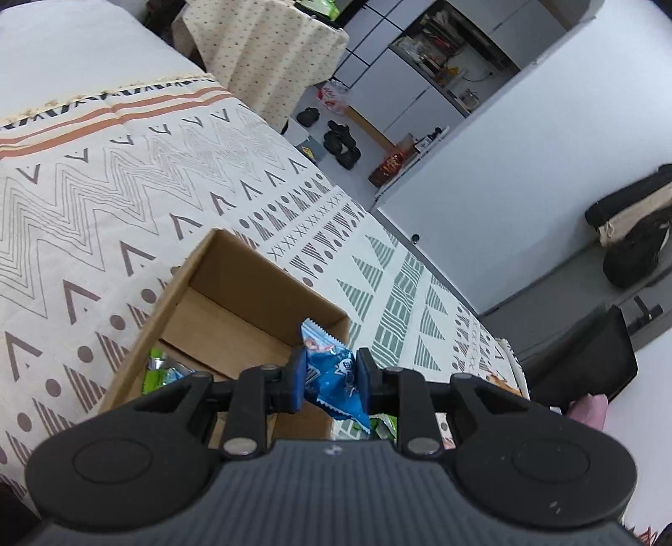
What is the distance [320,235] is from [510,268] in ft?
4.582

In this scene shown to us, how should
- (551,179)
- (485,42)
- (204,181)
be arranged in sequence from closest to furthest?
(204,181) → (551,179) → (485,42)

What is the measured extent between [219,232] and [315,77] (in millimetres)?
826

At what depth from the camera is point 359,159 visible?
198.9 cm

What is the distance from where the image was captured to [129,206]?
306 millimetres

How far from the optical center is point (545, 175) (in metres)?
1.182

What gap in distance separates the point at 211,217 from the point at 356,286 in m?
0.250

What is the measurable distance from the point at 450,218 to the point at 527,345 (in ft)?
2.450

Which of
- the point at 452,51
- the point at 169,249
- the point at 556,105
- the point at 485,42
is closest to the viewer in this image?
the point at 169,249

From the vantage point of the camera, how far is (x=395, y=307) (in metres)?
0.540

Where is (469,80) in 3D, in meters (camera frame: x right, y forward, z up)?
(1.271, 2.250, 1.837)

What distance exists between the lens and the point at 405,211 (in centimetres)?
157.8

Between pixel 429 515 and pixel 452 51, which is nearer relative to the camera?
pixel 429 515

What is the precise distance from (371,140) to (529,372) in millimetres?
2205

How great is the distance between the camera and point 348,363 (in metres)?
0.139

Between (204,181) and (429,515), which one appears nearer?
(429,515)

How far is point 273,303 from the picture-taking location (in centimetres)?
29.3

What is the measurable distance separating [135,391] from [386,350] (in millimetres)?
351

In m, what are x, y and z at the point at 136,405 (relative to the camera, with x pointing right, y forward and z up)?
(-0.055, 0.070, -0.035)

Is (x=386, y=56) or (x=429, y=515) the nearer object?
(x=429, y=515)

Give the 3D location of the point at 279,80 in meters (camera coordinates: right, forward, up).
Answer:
(-0.140, 0.711, 0.537)

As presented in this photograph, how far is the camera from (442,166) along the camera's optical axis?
1371mm

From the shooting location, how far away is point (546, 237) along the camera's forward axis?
1.339 meters
